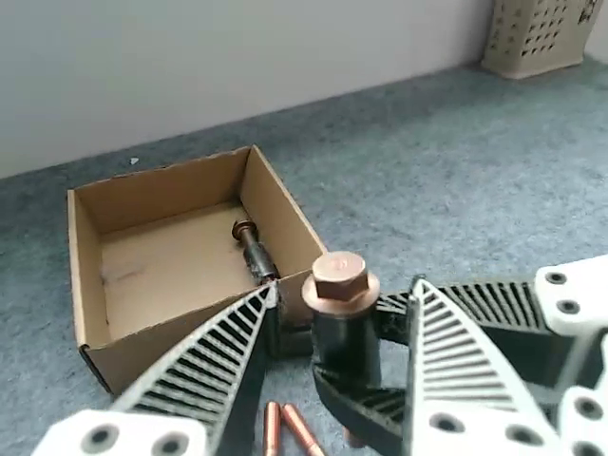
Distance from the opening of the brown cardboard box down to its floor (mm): 50
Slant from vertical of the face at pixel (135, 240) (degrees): 89
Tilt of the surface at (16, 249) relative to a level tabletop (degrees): 0
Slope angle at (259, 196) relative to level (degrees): 70
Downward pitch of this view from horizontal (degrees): 42
